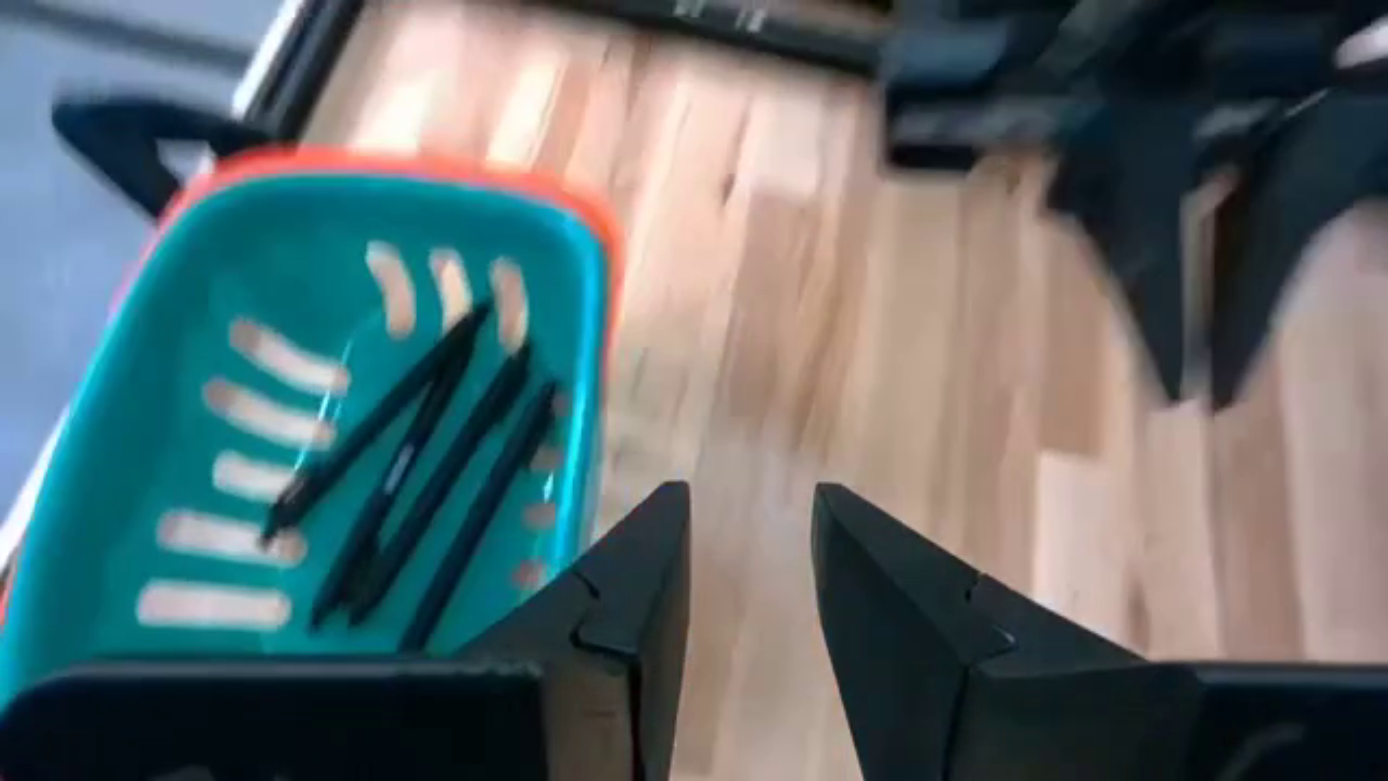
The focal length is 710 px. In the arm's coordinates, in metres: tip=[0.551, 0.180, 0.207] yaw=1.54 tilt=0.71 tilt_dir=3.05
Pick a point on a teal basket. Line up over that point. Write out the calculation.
Teal basket: at (315, 270)
Going straight down, the gripper lands at: (698, 612)
Gap right in the image ≈ -0.165 m
Gap up in the image ≈ 0.134 m
Image right, in the arm's axes = (cos(yaw), sin(yaw)) = (cos(1.54), sin(1.54)) = (0.031, 1.000)
Image up, in the arm's axes = (-sin(yaw), cos(yaw)) = (-1.000, 0.031)
Move = gap right × image right + gap up × image up = -0.165 × (0.031, 1.000) + 0.134 × (-1.000, 0.031) = (-0.139, -0.161) m
Goal = tip + move = (0.551, 0.180) + (-0.139, -0.161) = (0.412, 0.019) m
Length of the move = √((-0.139)² + (-0.161)²) = 0.213 m
Lined up already (within 0.02 m)? 0.213 ≥ 0.02, so no
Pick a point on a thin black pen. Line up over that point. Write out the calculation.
Thin black pen: at (508, 382)
Going straight down, the gripper lands at: (698, 612)
Gap right in the image ≈ -0.089 m
Gap up in the image ≈ 0.101 m
Image right, in the arm's axes = (cos(yaw), sin(yaw)) = (cos(1.54), sin(1.54)) = (0.031, 1.000)
Image up, in the arm's axes = (-sin(yaw), cos(yaw)) = (-1.000, 0.031)
Move = gap right × image right + gap up × image up = -0.089 × (0.031, 1.000) + 0.101 × (-1.000, 0.031) = (-0.104, -0.086) m
Goal = tip + move = (0.551, 0.180) + (-0.104, -0.086) = (0.447, 0.094) m
Length of the move = √((-0.104)² + (-0.086)²) = 0.135 m
Lined up already (within 0.02 m)? 0.135 ≥ 0.02, so no
